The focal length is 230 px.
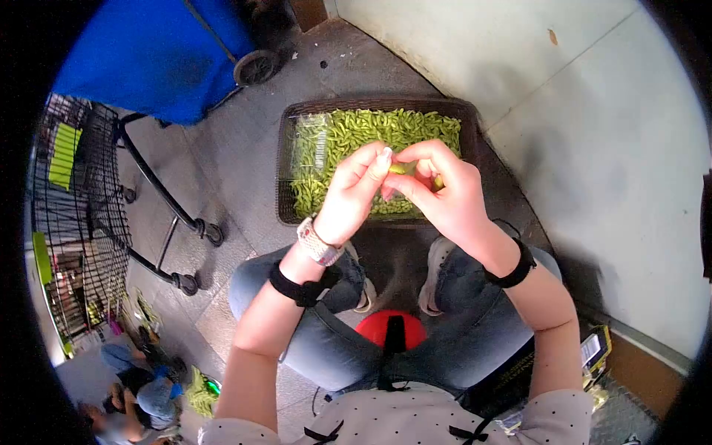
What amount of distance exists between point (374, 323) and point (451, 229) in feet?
2.00

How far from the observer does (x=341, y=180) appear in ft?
0.68

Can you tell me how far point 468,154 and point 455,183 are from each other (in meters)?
0.64

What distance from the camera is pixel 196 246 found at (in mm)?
803

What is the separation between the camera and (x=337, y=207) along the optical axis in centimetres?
21.2

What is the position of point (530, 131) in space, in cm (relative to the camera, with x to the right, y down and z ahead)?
(46.1, -28.1, 50.2)

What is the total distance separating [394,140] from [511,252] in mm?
572

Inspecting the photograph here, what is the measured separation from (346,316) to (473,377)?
1.647ft

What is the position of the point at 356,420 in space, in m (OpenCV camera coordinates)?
(-0.018, 0.220, 0.191)

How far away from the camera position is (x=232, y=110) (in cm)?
74.0

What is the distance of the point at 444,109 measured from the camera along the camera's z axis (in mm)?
677

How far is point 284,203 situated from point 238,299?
1.435 ft

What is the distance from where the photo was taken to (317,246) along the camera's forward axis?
22.9 centimetres

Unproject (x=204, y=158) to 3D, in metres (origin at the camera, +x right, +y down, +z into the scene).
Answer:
(-0.742, -0.302, 0.766)

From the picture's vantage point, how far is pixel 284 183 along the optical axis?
0.67 meters

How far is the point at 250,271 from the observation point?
0.978ft

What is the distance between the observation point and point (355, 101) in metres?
0.66

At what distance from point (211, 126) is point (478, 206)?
107.5 centimetres
